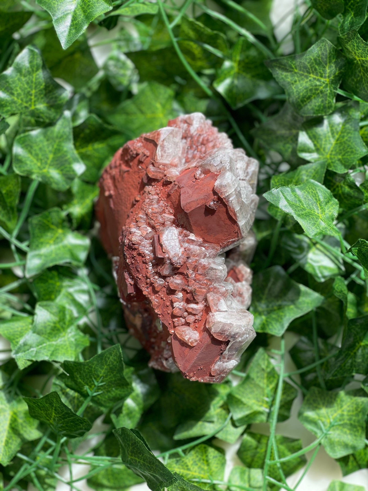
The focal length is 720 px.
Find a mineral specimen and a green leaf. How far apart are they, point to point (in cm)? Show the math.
Mineral specimen: pixel (182, 244), depth ≈ 35.3 cm
Green leaf: pixel (311, 77), depth ≈ 38.2 cm
Offset in the image plane ≈ 11.2 cm
Depth offset = 38.2 - 35.3 = 2.9 cm
Distance = √(offset in the image plane² + depth offset²) = √(11.2² + 2.9²) = 11.6 cm
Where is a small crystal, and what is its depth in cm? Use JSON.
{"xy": [171, 242], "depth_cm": 34.8}
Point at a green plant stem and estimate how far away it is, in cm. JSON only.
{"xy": [25, 207], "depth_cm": 43.2}
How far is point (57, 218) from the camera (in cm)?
43.2
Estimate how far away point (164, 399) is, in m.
0.42
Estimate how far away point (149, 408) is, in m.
0.43
